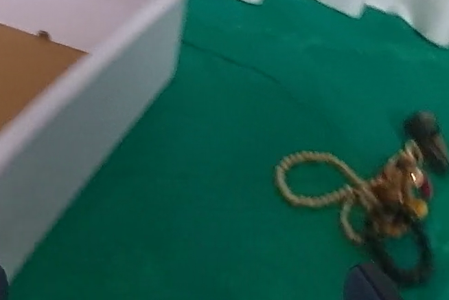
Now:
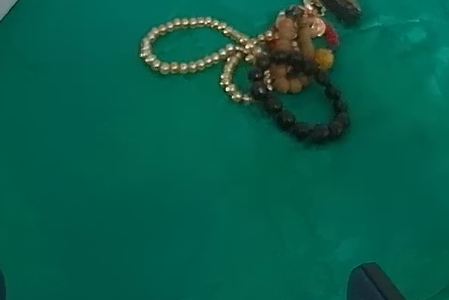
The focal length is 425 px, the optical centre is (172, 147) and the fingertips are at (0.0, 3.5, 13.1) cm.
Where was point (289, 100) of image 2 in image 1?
[391, 245]
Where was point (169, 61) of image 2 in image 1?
[298, 193]
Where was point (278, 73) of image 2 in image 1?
[385, 220]
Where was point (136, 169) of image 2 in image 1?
[269, 291]
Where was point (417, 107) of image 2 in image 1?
out of view
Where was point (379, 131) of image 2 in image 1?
out of view
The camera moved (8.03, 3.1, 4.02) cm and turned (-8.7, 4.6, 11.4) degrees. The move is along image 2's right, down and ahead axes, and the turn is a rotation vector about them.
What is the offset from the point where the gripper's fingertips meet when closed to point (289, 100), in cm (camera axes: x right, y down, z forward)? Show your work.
In image 1: (391, 245)
Lens distortion: too large to triangulate
Estimated depth ≈ 29.5 cm
Right of the camera ≈ 8.4 cm
Down from the camera ≈ -3.4 cm
Offset = (right, down, depth) - fingertips = (8.4, -3.4, 29.5) - (0.0, 3.5, 13.1) = (8.4, -6.9, 16.4) cm
Between the fingers? no
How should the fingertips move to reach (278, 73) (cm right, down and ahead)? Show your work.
In image 1: (385, 220)
Lens distortion: too large to triangulate
Estimated depth ≈ 29.8 cm
Right of the camera ≈ 7.7 cm
Down from the camera ≈ -5.3 cm
Offset = (right, down, depth) - fingertips = (7.7, -5.3, 29.8) - (0.0, 3.5, 13.1) = (7.7, -8.8, 16.7) cm
Between the fingers? no
